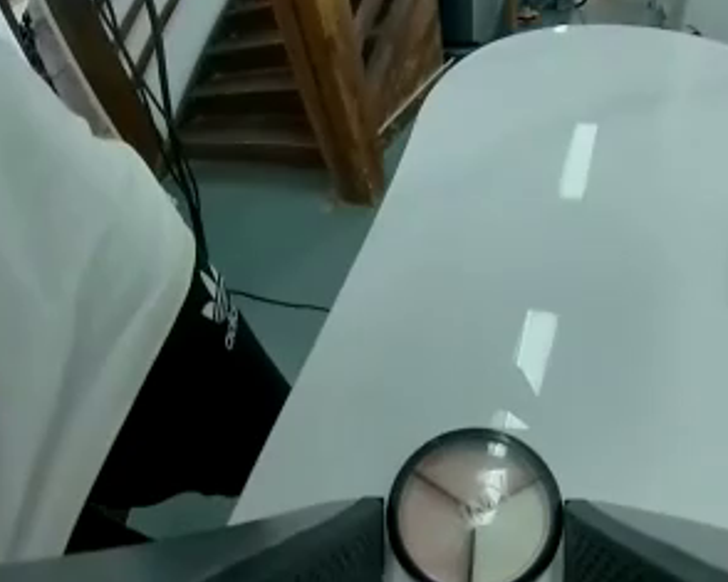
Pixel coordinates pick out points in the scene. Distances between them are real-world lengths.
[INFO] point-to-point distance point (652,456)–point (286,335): 121.4 centimetres
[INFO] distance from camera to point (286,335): 125.8 centimetres
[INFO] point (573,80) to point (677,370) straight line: 29.0 centimetres
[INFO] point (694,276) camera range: 13.8 centimetres
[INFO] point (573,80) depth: 28.2 centimetres
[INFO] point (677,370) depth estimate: 11.6 centimetres
